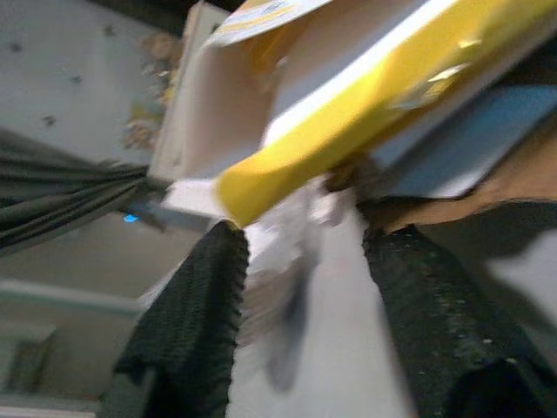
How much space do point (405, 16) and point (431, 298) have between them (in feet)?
0.221

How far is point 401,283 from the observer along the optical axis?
0.260ft

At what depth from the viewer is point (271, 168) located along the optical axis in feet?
0.265

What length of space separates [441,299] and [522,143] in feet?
0.140

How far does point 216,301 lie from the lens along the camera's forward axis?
0.238 ft

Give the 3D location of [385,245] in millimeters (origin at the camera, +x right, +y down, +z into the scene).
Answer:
(27, 10, 90)

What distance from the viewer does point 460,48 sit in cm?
6.7

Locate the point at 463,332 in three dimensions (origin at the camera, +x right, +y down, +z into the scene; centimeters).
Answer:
(3.2, 2.2, 6.1)

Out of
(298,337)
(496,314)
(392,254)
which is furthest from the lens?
(298,337)

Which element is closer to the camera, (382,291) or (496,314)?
(496,314)

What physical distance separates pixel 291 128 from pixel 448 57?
1.39 inches

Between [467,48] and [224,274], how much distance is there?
0.068 m

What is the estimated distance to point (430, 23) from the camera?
0.073m

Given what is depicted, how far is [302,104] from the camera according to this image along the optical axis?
0.092 metres

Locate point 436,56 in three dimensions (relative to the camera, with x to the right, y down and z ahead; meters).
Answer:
(0.031, -0.030, 0.069)

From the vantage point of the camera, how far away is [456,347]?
0.200 ft

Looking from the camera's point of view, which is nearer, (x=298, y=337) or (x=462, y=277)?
(x=462, y=277)

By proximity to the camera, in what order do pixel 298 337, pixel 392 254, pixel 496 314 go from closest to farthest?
1. pixel 496 314
2. pixel 392 254
3. pixel 298 337

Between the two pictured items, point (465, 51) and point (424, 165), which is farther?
point (424, 165)

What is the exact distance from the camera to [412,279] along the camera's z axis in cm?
7.6

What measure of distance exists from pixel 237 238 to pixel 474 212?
5.9 centimetres

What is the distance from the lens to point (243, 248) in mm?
98

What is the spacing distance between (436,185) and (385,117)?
25 millimetres
